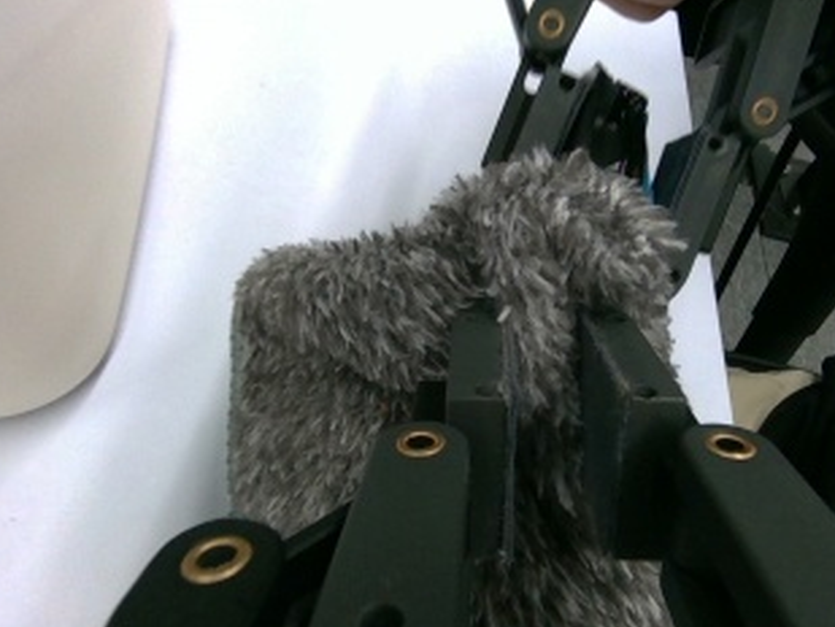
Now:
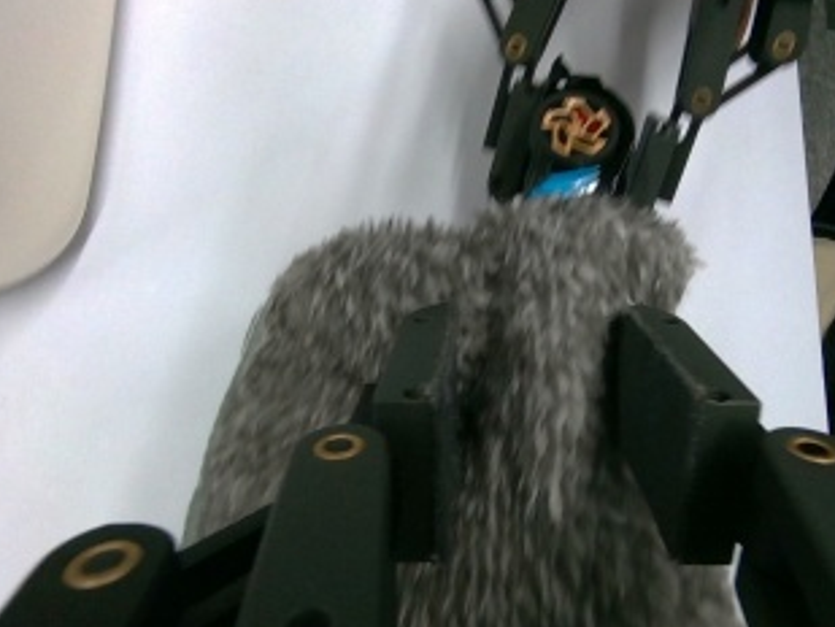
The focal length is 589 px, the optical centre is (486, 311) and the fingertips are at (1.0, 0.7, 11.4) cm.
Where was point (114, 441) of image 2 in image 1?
[119, 557]
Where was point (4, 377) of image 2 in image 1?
[14, 497]
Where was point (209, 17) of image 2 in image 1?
[223, 177]
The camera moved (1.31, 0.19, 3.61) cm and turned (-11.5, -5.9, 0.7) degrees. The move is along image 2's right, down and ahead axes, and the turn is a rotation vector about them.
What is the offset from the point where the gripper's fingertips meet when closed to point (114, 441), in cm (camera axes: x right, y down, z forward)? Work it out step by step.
Match in image 1: (119, 557)
Lens distortion: small
Without the rotation = (119, 557) rotated by (11.5, 5.9, -0.7) degrees = (219, 422)
Disparity in x = 219 - 114 = 105 px
Pixels from centre = 219 - 486 = -267 px
Depth = (focal length * move right - pixels from centre * move ahead) / disparity = (589 * 1.31 - (-267) * 3.61) / 105 = (771.59 - (-963.87)) / 105 = 1735.46 / 105 = 16.5 cm
Right of the camera = (x - centre x) * depth / focal length = (114 - 486) * 16.5 / 589 = -10.4 cm
Down from the camera = (y - centre y) * depth / focal length = (441 - 311) * 16.5 / 589 = 3.6 cm
From the fingertips = (right, down, depth) - fingertips = (-10.4, 3.6, 16.5) - (1.0, 0.7, 11.4) = (-11.4, 2.9, 5.1) cm
Would closing now pinch that exact spot? no
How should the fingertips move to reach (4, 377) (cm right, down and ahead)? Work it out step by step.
Match in image 1: (14, 497)
Lens distortion: small
Without the rotation = (14, 497) rotated by (11.5, 5.9, -0.7) degrees = (124, 370)
Disparity in x = 124 - 4 = 120 px
Pixels from centre = 124 - 486 = -362 px
Depth = (focal length * move right - pixels from centre * move ahead) / disparity = (589 * 1.31 - (-362) * 3.61) / 120 = (771.59 - (-1306.82)) / 120 = 2078.41 / 120 = 17.3 cm
Right of the camera ~ -14.4 cm
Down from the camera ~ 2.0 cm
From the fingertips = (right, down, depth) - fingertips = (-14.4, 2.0, 17.3) - (1.0, 0.7, 11.4) = (-15.4, 1.3, 5.9) cm
Would closing now pinch that exact spot? no
